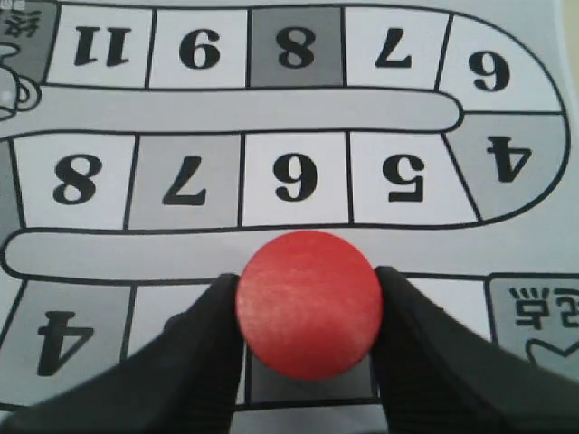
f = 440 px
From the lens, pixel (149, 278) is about 176 millimeters away.
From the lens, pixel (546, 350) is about 171 millimeters away.
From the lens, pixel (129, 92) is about 206 millimeters away.
